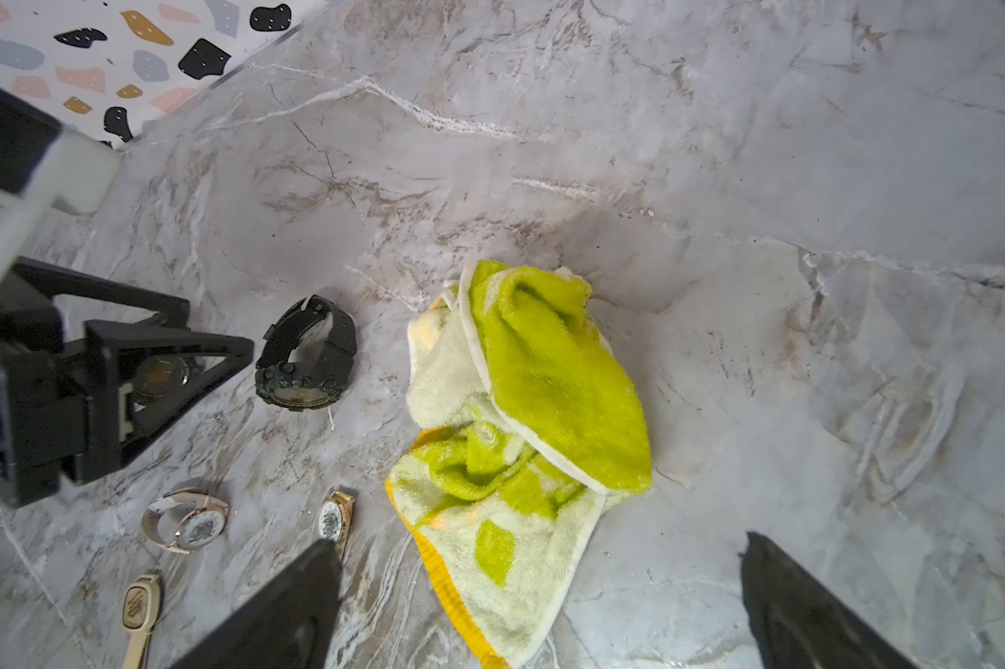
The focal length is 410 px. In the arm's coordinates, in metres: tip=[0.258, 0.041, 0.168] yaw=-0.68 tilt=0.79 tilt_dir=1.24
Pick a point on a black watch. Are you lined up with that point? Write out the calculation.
Black watch: at (297, 385)
Spot straight below the gripper: (632, 496)
Error right in the picture: about -0.225 m
Error up in the picture: about 0.062 m
Picture right, in the arm's axes = (cos(yaw), sin(yaw)) = (cos(-0.68), sin(-0.68)) = (0.778, -0.629)
Picture up, in the arm's axes = (-sin(yaw), cos(yaw)) = (0.629, 0.778)
Move = error right * picture right + error up * picture up = -0.225 * (0.778, -0.629) + 0.062 * (0.629, 0.778) = (-0.136, 0.190) m
Goal = tip + move = (0.258, 0.041) + (-0.136, 0.190) = (0.122, 0.231) m
Distance to move = sqrt((-0.136)^2 + 0.190^2) = 0.234 m
Lined up (within 0.02 m)? 0.234 >= 0.02, so no
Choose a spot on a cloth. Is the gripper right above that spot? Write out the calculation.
Cloth: at (529, 452)
Spot straight below the gripper: (632, 496)
Error right in the picture: about -0.055 m
Error up in the picture: about 0.022 m
Picture right, in the arm's axes = (cos(yaw), sin(yaw)) = (cos(-0.68), sin(-0.68)) = (0.778, -0.629)
Picture up, in the arm's axes = (-sin(yaw), cos(yaw)) = (0.629, 0.778)
Move = error right * picture right + error up * picture up = -0.055 * (0.778, -0.629) + 0.022 * (0.629, 0.778) = (-0.029, 0.052) m
Goal = tip + move = (0.258, 0.041) + (-0.029, 0.052) = (0.229, 0.093) m
Distance to move = sqrt((-0.029)^2 + 0.052^2) = 0.060 m
Lined up (within 0.02 m)? 0.060 >= 0.02, so no
